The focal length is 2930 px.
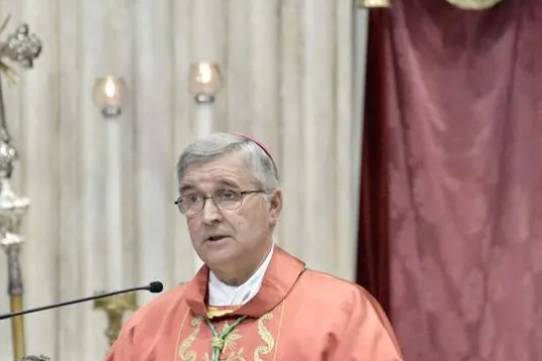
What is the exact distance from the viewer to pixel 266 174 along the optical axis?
7752 mm

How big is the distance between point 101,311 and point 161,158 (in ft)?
2.35

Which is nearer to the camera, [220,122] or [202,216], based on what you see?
[202,216]

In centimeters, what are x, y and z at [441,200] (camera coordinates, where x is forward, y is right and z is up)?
(1263, 73, -8)

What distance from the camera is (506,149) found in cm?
1271

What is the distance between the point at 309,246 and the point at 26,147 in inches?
51.7

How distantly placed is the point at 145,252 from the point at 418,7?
158cm

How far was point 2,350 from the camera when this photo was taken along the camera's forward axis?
489 inches

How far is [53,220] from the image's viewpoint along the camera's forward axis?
12.6 meters

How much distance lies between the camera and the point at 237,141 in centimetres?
773

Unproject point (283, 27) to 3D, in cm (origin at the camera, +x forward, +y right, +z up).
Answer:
(1250, 5, 65)

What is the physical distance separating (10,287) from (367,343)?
4.22 metres

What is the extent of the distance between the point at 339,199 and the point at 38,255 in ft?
4.34

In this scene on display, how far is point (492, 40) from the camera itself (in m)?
12.7

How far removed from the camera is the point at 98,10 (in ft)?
41.5

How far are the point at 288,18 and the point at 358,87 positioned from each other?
1.72 ft

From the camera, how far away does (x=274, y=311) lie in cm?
801

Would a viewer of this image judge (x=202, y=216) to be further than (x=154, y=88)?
No

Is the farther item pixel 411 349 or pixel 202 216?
pixel 411 349

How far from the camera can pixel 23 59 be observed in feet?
37.6

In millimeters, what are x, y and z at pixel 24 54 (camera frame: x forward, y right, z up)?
(11429, -961, 489)
